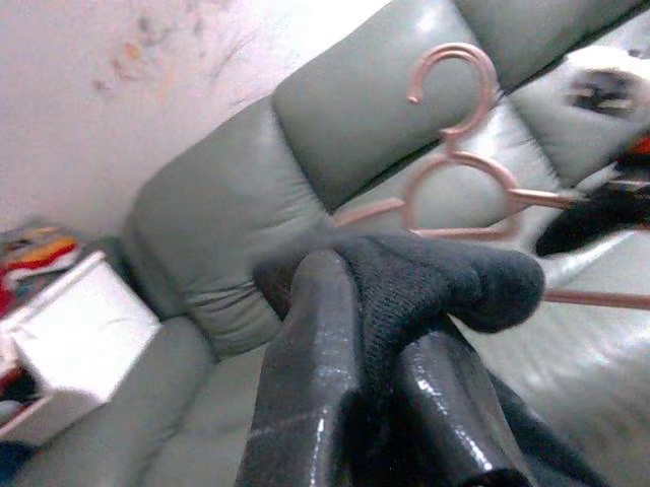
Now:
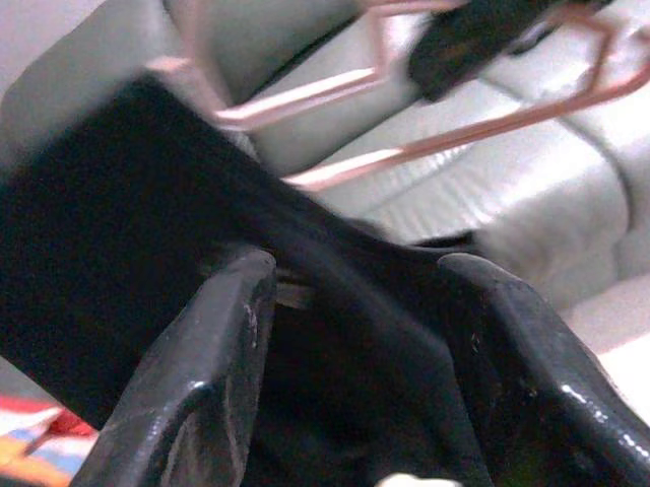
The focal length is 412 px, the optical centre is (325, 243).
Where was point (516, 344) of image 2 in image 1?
on the gripper
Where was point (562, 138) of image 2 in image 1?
out of view
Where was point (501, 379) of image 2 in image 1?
on the gripper
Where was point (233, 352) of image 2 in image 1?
on the gripper
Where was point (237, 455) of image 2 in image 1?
on the gripper
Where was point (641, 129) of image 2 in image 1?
out of view
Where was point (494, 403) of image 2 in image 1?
on the gripper
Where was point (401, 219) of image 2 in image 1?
[495, 354]
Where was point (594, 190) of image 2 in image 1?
out of view
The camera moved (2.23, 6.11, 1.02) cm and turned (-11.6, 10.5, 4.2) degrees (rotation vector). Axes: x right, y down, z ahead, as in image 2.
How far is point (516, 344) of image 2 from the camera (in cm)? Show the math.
In image 1: it moves with the camera, so can't triangulate
Estimated depth ≈ 6.2 cm
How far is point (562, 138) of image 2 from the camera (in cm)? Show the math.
In image 1: out of view, so can't triangulate
Estimated depth ≈ 61.7 cm
